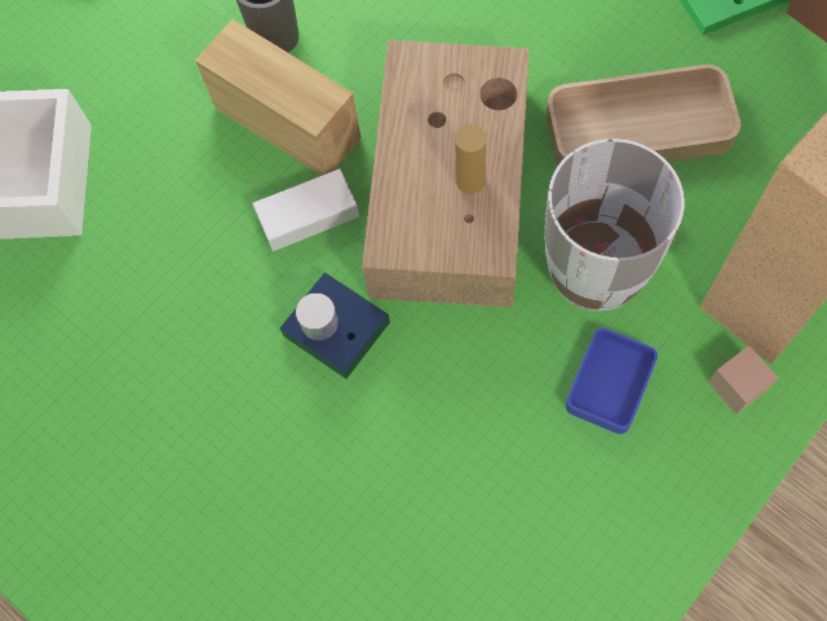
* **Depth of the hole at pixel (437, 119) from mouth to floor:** 0.5 in
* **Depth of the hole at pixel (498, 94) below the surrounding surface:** 1.1 in
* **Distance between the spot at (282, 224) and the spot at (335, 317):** 3.7 in
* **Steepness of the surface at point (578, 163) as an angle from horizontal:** 90°
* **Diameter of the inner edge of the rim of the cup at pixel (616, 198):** 3.5 in
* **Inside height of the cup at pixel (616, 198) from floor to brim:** 4.5 in
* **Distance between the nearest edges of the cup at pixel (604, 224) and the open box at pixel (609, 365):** 0.7 in
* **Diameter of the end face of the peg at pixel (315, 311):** 1.1 in
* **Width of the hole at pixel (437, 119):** 0.6 in
